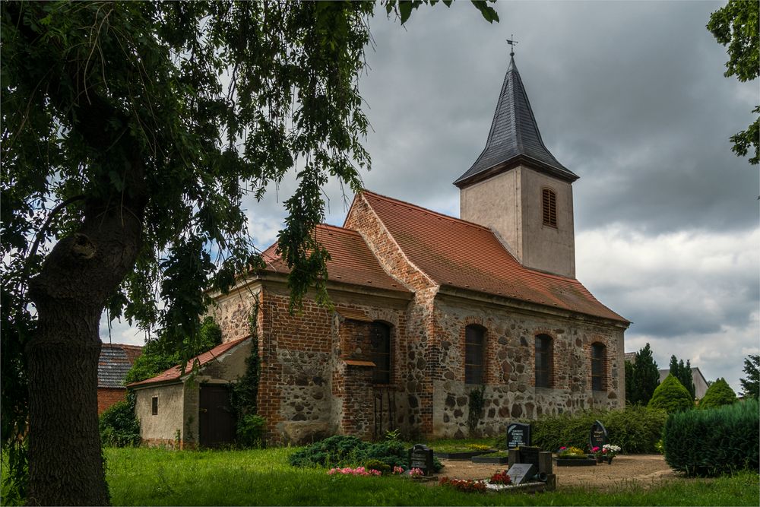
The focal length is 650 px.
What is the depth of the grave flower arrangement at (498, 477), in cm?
957.8
